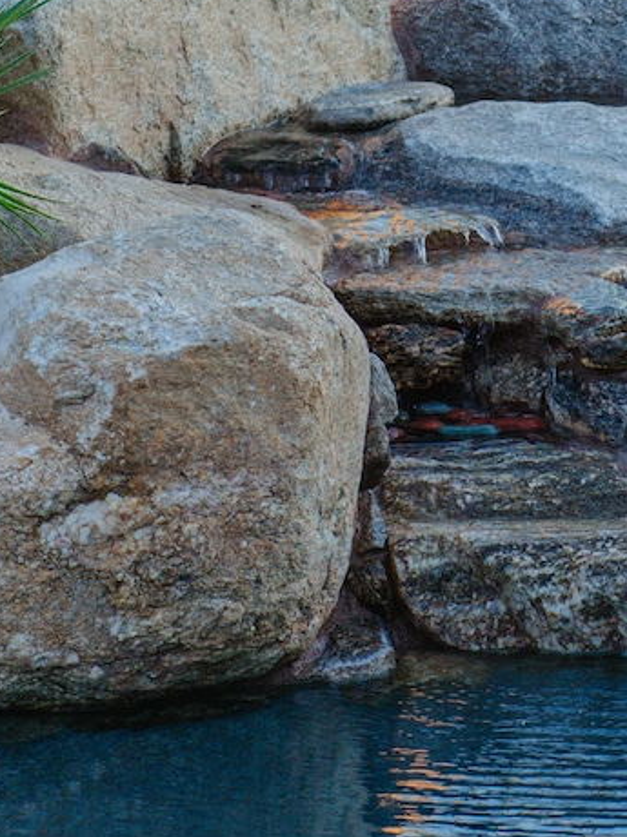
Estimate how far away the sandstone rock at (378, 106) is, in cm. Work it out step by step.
Opposite edges: (302, 116), (453, 92)
True size ≈ 32.4 cm
Apparent size = √((453 - 302)² + (116 - 92)²) = 153 px
Focal length ≈ 2570 px
Depth = focal length · true size / apparent size = 2570 · 32.4 / 153 = 544.2 cm
